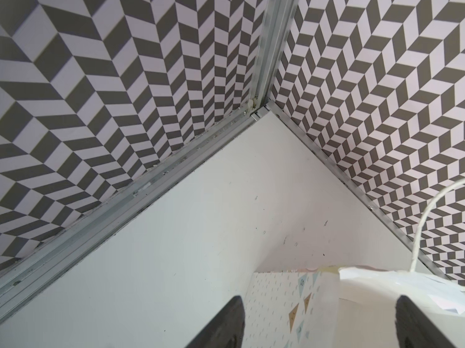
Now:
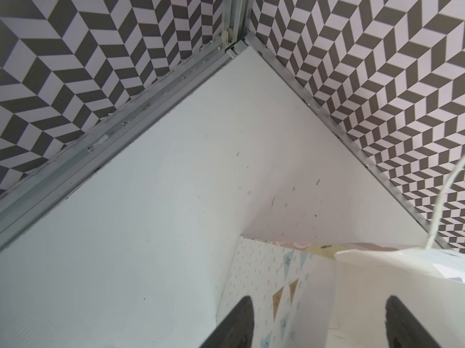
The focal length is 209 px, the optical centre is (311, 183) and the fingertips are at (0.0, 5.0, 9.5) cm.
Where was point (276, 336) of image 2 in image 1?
[291, 341]
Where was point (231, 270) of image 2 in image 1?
[246, 303]
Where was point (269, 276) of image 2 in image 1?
[285, 299]
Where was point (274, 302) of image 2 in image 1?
[290, 318]
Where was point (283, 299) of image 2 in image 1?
[298, 313]
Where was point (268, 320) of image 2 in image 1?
[286, 334]
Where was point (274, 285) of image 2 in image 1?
[290, 304]
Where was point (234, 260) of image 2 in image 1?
[249, 294]
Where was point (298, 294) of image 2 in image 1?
[311, 304]
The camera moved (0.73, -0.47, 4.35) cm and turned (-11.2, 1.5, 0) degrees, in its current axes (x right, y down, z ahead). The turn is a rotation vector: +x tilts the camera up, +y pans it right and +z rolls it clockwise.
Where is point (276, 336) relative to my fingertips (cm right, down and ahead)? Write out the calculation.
Same point in image 1: (291, 341)
Lens distortion: small
Without the rotation = (291, 341) rotated by (11.2, -1.5, 0) degrees = (288, 285)
Shift in y = 285 - 336 = -51 px
Pixels from centre = 285 - 183 = 102 px
Depth = (focal length · move down - pixels from centre · move ahead) / shift = (209 · (-0.47) - 102 · 4.35) / (-51) = (-98.23 - 443.7) / (-51) = -541.93 / (-51) = 10.6 cm
Right of the camera ≈ -1.8 cm
Down from the camera ≈ 7.2 cm
From the fingertips = (right, down, depth) - fingertips = (-1.8, 7.2, 10.6) - (0.0, 5.0, 9.5) = (-1.8, 2.2, 1.1) cm
Would the fingertips close on that exact spot? no
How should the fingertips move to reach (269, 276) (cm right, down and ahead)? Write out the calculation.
Same point in image 1: (285, 299)
Lens distortion: small, but non-square pixels can throw off triangulation
Depth by eye ≈ 15.0 cm
Right of the camera ≈ -3.0 cm
Down from the camera ≈ 6.3 cm
From the fingertips = (right, down, depth) - fingertips = (-3.0, 6.3, 15.0) - (0.0, 5.0, 9.5) = (-3.0, 1.3, 5.5) cm
Would the fingertips close on that exact spot? no
